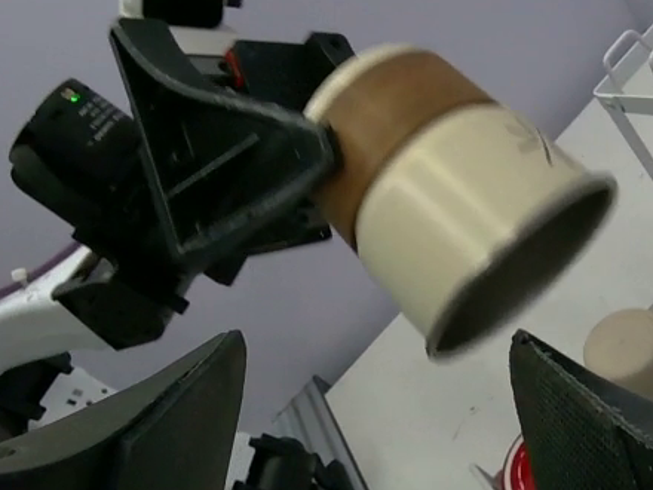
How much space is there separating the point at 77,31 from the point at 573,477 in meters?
0.761

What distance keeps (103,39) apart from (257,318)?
1.339 ft

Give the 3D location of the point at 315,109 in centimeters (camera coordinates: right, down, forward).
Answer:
(-0.3, -4.1, 18.0)

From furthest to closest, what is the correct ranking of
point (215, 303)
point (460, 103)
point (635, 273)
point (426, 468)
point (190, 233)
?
point (215, 303) > point (426, 468) > point (635, 273) > point (190, 233) > point (460, 103)

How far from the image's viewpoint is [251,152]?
19.9 cm

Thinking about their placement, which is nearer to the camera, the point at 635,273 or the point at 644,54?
the point at 644,54

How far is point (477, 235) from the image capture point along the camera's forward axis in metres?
0.142

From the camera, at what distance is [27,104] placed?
0.726m

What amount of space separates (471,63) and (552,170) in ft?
2.412

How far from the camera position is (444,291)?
148mm

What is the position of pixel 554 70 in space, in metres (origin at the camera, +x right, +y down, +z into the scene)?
(0.344, -0.264, 0.859)

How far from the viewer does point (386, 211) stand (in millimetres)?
160

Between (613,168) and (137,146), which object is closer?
(137,146)

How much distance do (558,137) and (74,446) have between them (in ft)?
2.893

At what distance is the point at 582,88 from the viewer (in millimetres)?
877

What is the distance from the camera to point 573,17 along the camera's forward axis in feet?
2.771

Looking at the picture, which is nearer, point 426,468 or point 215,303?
point 426,468

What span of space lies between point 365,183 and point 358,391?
67.6 centimetres

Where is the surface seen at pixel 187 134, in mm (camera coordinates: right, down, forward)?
(-53, -42, 232)

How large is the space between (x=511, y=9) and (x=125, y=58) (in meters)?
0.727

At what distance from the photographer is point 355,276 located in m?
0.869

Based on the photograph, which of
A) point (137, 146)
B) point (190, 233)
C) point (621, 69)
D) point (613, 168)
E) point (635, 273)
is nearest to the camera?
point (190, 233)

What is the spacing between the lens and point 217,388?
0.123m
